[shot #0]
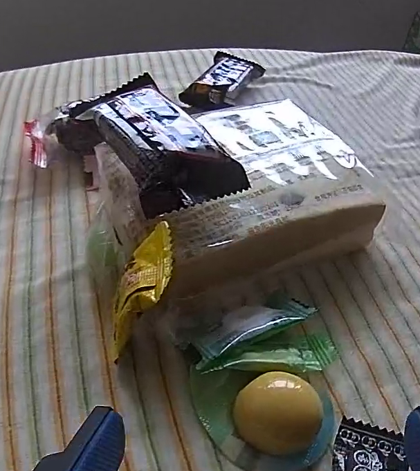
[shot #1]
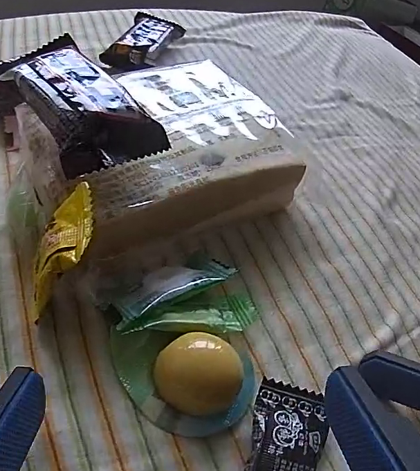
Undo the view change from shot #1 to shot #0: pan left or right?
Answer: Right
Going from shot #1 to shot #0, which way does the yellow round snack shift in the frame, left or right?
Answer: Right
